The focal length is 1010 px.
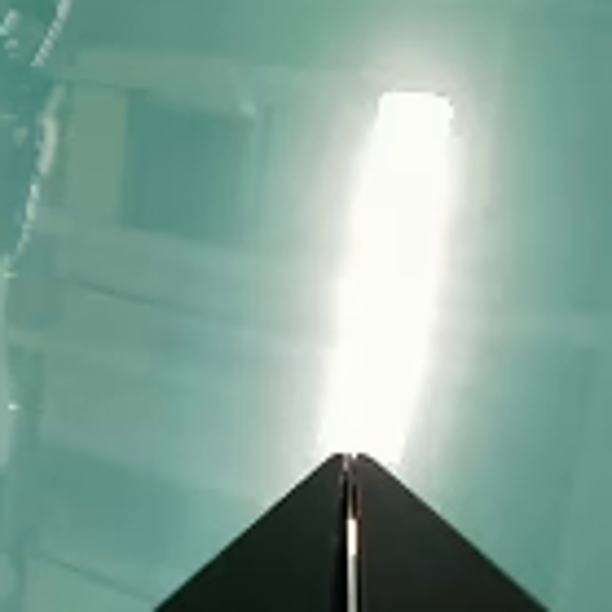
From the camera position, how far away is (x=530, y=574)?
1.178 ft

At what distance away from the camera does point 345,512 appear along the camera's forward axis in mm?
143

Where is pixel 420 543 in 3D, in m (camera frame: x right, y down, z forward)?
(0.015, 0.031, 0.129)

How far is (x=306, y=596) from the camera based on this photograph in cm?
11.4

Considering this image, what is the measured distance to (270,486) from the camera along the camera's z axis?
397 mm

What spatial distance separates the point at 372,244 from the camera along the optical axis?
36.7cm

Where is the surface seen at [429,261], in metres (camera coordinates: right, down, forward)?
(0.044, -0.016, 0.360)

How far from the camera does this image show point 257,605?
111 mm

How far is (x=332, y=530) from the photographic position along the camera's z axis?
0.134 m

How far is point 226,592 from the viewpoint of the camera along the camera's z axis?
11.5 cm

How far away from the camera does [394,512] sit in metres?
0.141
